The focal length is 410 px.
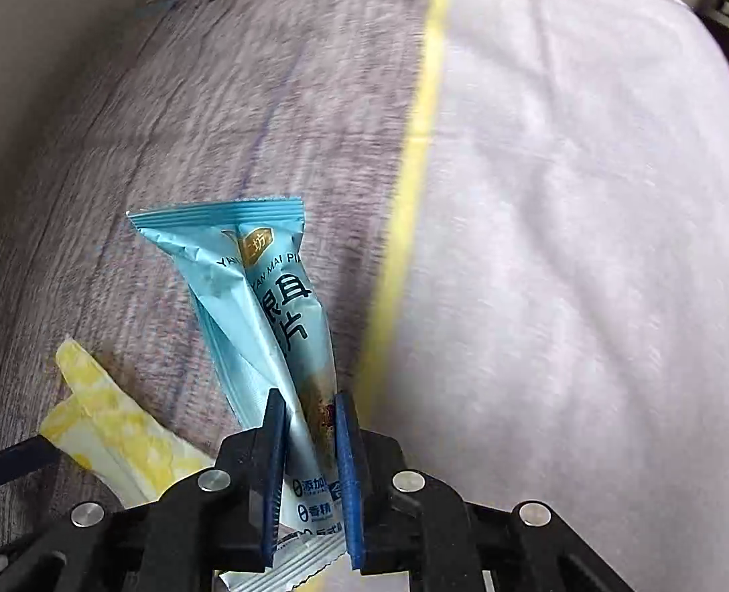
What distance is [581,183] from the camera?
0.580 ft

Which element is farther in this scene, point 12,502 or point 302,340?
point 12,502

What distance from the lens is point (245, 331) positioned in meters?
0.11

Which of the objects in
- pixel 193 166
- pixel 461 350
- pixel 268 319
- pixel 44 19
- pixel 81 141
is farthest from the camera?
pixel 44 19

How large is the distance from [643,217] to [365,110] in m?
0.16

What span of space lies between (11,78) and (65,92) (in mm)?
93

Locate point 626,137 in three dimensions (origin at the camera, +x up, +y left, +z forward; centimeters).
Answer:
(8.6, -14.7, 18.2)

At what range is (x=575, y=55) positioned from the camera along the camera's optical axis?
0.20 m

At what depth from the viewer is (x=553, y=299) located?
0.16 metres

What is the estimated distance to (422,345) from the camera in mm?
168

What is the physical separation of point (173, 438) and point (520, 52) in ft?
0.93

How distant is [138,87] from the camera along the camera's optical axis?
25.3cm

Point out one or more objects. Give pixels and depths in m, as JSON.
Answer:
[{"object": "yellow wrapper", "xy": [116, 426], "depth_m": 0.156}, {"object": "light blue snack wrapper", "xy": [264, 305], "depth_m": 0.115}]

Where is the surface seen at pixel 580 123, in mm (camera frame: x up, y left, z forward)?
(92, -120, 187)

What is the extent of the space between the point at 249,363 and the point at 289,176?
12.3 cm

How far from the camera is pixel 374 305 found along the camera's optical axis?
176 mm

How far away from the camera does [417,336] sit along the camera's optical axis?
17.0 centimetres

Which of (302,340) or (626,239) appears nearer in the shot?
(302,340)
